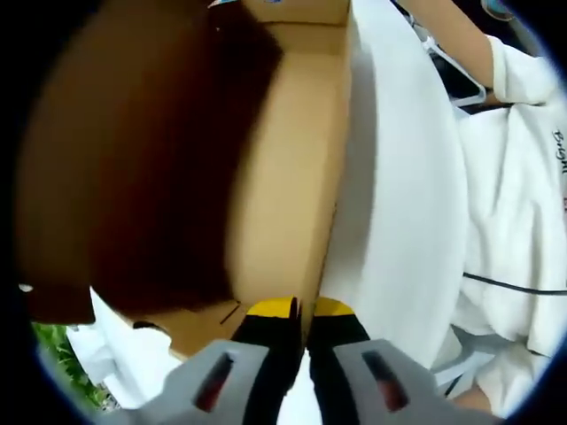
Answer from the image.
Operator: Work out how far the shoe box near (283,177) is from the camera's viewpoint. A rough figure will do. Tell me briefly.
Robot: 6 inches, roughly.
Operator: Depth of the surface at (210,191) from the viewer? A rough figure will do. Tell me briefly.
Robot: Approximately 6 inches.
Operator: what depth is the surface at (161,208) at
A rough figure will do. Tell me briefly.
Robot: I'd say 6 inches.
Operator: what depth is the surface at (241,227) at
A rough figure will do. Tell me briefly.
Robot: Close to 6 inches.
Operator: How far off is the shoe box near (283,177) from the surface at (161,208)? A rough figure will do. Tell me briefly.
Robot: 5 inches or so.
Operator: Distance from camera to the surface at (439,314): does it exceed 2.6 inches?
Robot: Yes.
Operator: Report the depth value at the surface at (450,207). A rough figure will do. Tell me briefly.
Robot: About 5 inches.
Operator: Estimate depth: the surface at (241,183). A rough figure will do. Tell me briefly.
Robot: Roughly 6 inches.
